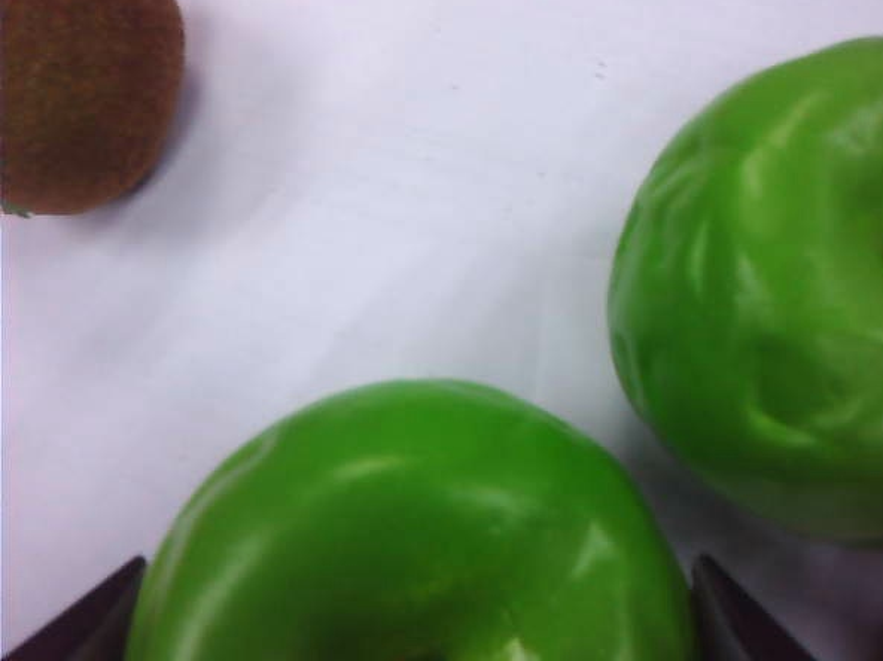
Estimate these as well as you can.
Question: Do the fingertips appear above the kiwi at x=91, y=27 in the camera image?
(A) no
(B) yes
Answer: A

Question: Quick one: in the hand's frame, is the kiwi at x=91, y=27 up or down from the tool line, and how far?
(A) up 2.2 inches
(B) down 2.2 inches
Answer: A

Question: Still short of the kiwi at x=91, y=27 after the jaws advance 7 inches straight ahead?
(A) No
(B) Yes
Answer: A

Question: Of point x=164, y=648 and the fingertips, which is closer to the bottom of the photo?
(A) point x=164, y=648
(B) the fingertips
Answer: A

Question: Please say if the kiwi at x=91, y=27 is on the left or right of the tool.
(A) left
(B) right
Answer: A

